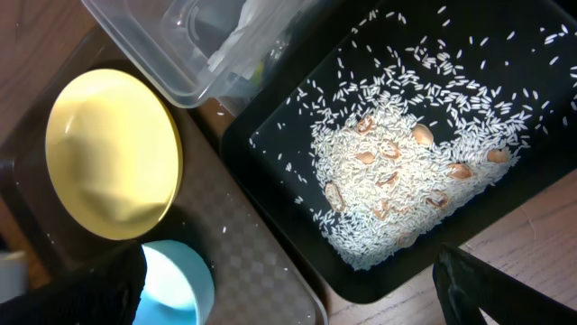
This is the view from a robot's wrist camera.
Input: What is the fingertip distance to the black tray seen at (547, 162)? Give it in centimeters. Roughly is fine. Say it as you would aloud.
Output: twenty-three centimetres
